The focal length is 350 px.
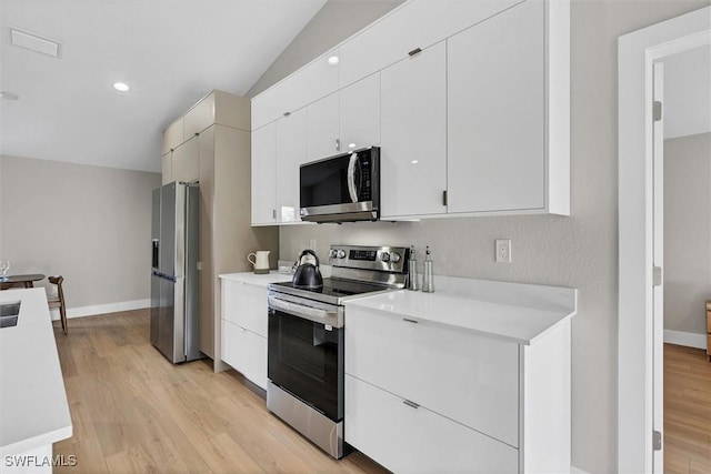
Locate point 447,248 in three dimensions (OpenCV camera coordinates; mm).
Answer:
(559, 68, 2109)

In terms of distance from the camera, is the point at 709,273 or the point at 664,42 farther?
the point at 709,273

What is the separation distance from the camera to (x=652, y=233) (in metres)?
1.49

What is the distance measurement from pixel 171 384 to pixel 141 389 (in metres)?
0.21

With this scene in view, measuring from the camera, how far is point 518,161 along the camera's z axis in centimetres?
150

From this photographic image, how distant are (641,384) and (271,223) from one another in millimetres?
2659

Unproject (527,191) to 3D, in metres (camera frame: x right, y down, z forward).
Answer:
(0.73, -0.19, 1.47)

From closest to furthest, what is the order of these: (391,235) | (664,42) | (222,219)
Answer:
(664,42) < (391,235) < (222,219)

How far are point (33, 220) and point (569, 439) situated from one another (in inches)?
252

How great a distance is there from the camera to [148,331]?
4430 millimetres

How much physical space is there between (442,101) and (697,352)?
3938 mm

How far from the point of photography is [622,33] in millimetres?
1527

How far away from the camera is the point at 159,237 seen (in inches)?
142

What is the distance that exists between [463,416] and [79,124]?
5.03 meters

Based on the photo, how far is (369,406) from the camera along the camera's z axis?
1735 mm

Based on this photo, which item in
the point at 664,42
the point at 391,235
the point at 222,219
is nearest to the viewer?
the point at 664,42

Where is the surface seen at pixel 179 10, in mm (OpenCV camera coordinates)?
(-1447, -1862, 2840)

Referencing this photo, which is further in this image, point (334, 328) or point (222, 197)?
point (222, 197)

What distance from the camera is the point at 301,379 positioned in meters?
2.11

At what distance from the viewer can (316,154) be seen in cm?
254

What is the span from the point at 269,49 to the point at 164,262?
7.87ft

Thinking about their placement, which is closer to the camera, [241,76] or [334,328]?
[334,328]

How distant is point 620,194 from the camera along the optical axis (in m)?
1.52
